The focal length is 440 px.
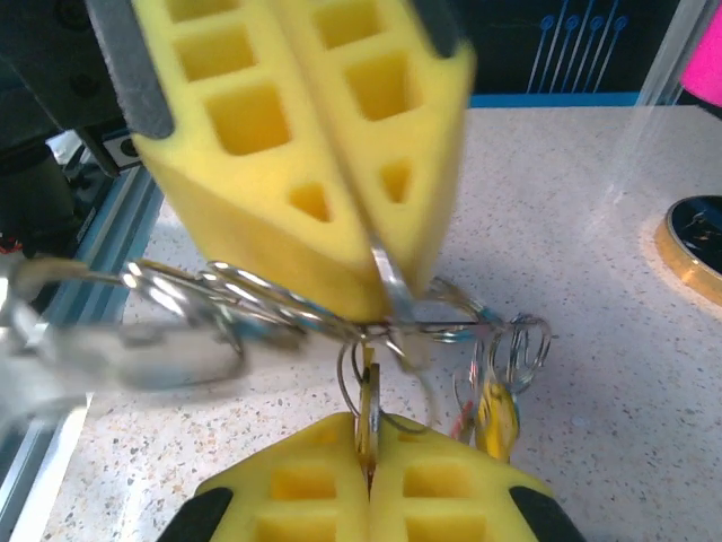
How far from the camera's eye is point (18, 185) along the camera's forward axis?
1.024 ft

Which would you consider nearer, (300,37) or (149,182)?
(300,37)

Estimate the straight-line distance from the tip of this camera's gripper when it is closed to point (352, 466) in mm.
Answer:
24

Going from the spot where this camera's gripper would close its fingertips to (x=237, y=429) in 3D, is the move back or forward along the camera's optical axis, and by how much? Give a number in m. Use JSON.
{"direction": "forward", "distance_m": 0.152}

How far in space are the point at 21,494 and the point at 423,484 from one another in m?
0.244

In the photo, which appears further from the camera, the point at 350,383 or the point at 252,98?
the point at 350,383

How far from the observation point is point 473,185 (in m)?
0.447

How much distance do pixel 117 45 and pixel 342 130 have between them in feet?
0.114

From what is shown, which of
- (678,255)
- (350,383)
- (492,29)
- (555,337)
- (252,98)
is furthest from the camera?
(492,29)

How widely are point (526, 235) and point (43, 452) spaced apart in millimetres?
374

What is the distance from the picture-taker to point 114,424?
24.4 cm

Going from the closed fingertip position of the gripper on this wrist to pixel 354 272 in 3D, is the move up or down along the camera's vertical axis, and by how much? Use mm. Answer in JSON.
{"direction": "up", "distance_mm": 35}

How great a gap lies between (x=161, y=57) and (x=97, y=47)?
4.5cm

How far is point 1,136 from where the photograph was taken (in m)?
0.276

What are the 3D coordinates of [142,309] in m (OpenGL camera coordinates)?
(-0.154, -0.024, -0.307)

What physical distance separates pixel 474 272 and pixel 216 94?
1.016ft

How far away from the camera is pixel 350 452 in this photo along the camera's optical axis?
0.244ft

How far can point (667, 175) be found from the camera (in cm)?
47.9

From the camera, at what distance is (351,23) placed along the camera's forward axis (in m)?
0.069

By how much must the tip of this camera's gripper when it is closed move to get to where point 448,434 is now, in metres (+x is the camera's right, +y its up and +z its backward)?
(0.047, -0.054, -0.155)

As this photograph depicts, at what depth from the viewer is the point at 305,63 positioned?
6.4cm

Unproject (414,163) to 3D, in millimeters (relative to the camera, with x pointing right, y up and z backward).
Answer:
(7, 16, -61)

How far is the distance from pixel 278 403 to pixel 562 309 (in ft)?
0.696

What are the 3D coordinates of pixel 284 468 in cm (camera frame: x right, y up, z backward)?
(-1.3, -3.1, -7.1)

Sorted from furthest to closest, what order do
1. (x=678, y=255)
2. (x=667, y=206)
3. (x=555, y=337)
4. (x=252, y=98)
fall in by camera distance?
(x=667, y=206)
(x=678, y=255)
(x=555, y=337)
(x=252, y=98)

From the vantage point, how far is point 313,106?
62 millimetres
